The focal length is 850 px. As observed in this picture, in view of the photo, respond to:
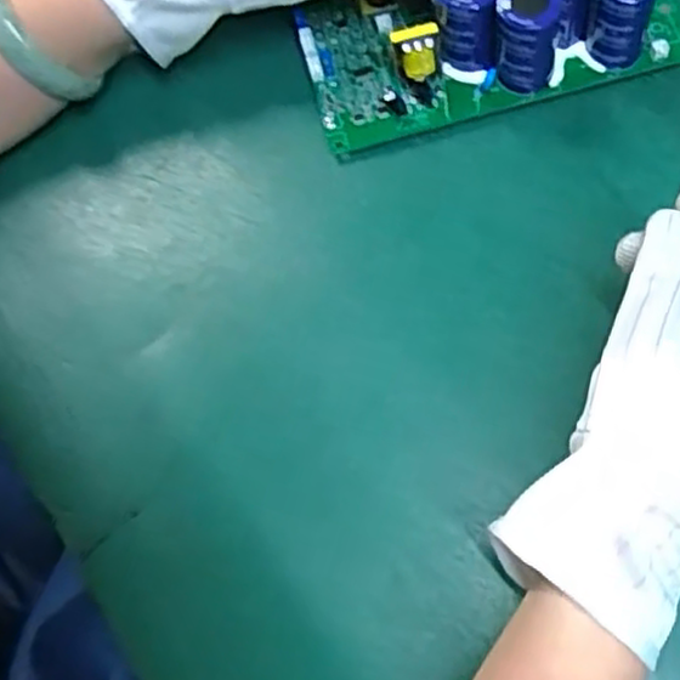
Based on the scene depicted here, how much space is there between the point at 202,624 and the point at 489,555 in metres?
0.11

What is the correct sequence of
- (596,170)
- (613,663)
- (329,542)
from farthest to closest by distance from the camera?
(596,170) → (329,542) → (613,663)

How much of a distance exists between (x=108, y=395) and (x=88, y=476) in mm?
34

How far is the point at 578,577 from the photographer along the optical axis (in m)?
0.26

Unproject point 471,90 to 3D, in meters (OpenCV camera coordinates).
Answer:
(0.065, -0.125, 0.408)

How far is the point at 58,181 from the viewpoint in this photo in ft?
1.41

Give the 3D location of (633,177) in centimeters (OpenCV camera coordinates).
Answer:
(14.2, -7.8, 38.8)

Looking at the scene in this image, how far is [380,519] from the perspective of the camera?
0.36 metres

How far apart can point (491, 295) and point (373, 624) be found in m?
0.14

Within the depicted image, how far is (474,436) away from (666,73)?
0.685ft

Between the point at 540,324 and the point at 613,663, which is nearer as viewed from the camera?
the point at 613,663

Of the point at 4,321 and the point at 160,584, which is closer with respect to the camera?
the point at 160,584

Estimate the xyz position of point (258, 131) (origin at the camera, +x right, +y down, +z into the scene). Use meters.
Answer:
(-0.040, -0.105, 0.426)

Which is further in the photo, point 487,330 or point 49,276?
point 49,276

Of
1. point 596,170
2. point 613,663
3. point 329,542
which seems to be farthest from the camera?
point 596,170

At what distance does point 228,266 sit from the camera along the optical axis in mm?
400

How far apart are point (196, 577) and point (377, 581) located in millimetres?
71

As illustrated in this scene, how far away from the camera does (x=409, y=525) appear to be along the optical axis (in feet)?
1.17

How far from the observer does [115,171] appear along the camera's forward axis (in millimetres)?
427

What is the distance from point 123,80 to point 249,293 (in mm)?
135

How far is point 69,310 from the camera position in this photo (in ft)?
1.33

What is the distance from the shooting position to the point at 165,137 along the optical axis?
0.43 meters

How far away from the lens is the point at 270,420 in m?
0.38
